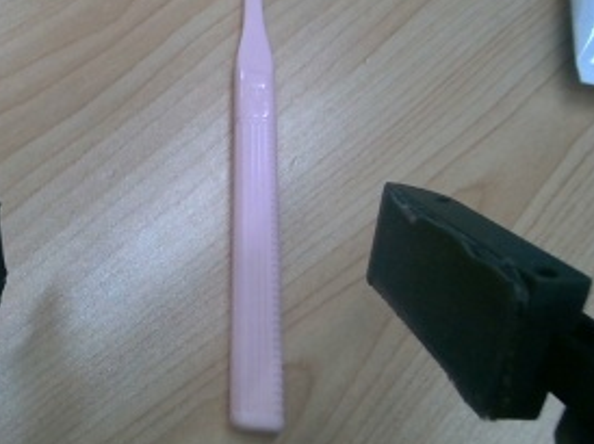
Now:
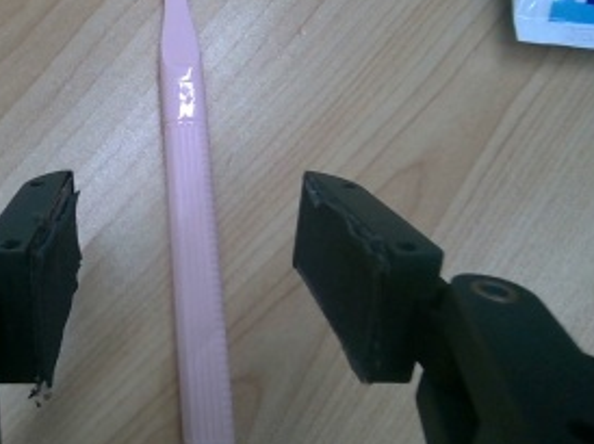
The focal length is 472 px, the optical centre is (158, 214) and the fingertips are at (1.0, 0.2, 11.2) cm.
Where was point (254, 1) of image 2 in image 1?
[323, 33]
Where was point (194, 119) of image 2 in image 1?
[265, 119]
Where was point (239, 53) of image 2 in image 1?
[307, 73]
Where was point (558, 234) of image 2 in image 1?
out of view
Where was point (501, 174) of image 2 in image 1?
[567, 204]
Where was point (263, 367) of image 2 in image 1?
[316, 357]
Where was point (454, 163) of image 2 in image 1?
[516, 189]
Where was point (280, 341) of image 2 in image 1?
[335, 333]
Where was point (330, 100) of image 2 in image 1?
[393, 120]
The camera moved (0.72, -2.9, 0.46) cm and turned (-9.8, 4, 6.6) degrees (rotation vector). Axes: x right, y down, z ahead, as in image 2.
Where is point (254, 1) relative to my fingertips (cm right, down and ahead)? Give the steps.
Same point in image 1: (323, 33)
Lens distortion: small
With the camera's turn undone = (323, 33) rotated by (9.8, -4, -6.6) degrees = (272, -80)
Disparity in y = -80 − 1 = -81 px
Pixels from centre = -80 − 214 = -294 px
Depth = (focal length × move down − pixels from centre × move ahead) ÷ disparity = (472 × (-2.9) − (-294) × 0.46) ÷ (-81) = (-1368.8 − (-135.24)) ÷ (-81) = -1233.56 ÷ (-81) = 15.2 cm
Right of the camera = (x − centre x) × depth ÷ focal length = (254 − 158) × 15.2 ÷ 472 = 3.1 cm
Down from the camera = (y − centre y) × depth ÷ focal length = (1 − 214) × 15.2 ÷ 472 = -6.9 cm
From the fingertips = (right, down, depth) − fingertips = (3.1, -6.9, 15.2) − (1.0, 0.2, 11.2) = (2.1, -7.1, 4.0) cm
Between the fingers? no
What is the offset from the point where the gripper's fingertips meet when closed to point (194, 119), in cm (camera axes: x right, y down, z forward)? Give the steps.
Same point in image 1: (265, 119)
Lens distortion: small
With the camera's turn undone = (265, 119) rotated by (9.8, -4, -6.6) degrees = (219, 23)
Disparity in y = 23 − 119 = -96 px
Pixels from centre = 23 − 214 = -191 px
Depth = (focal length × move down − pixels from centre × move ahead) ÷ disparity = (472 × (-2.9) − (-191) × 0.46) ÷ (-96) = (-1368.8 − (-87.86)) ÷ (-96) = -1280.94 ÷ (-96) = 13.3 cm
Right of the camera = (x − centre x) × depth ÷ focal length = (194 − 158) × 13.3 ÷ 472 = 1.0 cm
Down from the camera = (y − centre y) × depth ÷ focal length = (119 − 214) × 13.3 ÷ 472 = -2.7 cm
From the fingertips = (right, down, depth) − fingertips = (1.0, -2.7, 13.3) − (1.0, 0.2, 11.2) = (0.0, -2.9, 2.1) cm
Between the fingers? no
